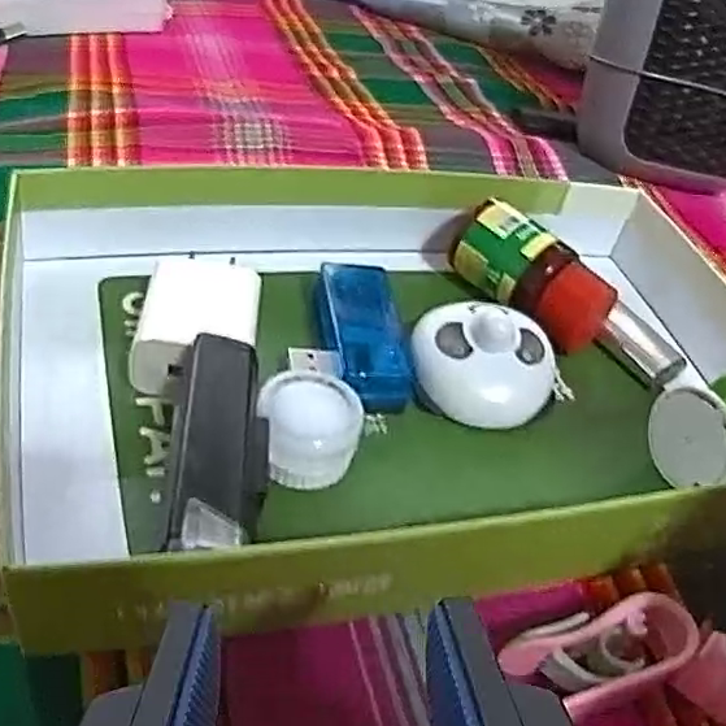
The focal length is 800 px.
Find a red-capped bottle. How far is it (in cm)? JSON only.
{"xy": [537, 270], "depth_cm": 25.4}
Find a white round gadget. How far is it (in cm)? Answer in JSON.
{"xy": [482, 365], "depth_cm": 22.9}
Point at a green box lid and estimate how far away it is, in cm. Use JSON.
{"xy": [294, 579], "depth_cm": 15.9}
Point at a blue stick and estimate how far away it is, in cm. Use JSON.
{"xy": [361, 339], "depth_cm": 23.0}
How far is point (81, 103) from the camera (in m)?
0.337
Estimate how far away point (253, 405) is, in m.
0.193
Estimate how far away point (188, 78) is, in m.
0.378
